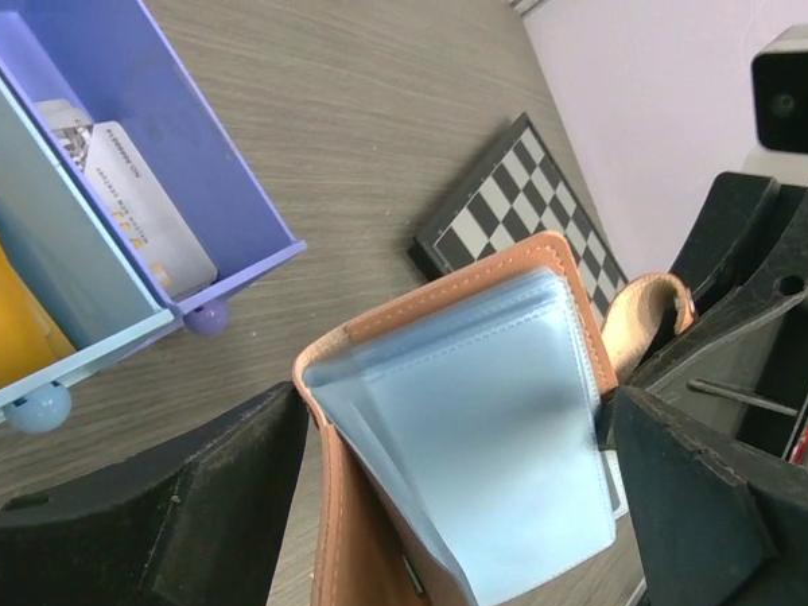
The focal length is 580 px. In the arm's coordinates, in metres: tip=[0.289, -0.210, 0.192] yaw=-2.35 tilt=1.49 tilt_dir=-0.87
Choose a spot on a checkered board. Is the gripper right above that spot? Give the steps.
Checkered board: pixel (513, 201)
Where the gripper would land: (455, 396)
Offset right in the image ≈ 0.236 m
Offset up in the image ≈ 0.346 m
Image right, in the arm's axes = (cos(yaw), sin(yaw)) = (cos(-2.35), sin(-2.35)) = (-0.703, -0.711)
Image up, in the arm's axes = (-sin(yaw), cos(yaw)) = (0.711, -0.703)
Move = offset right × image right + offset up × image up = 0.236 × (-0.703, -0.711) + 0.346 × (0.711, -0.703) = (0.080, -0.411) m
Target = tip + move = (0.289, -0.210) + (0.080, -0.411) = (0.369, -0.621) m
Distance to move = √(0.080² + (-0.411)²) = 0.419 m
Lined up (within 0.02 m)? 0.419 ≥ 0.02, so no
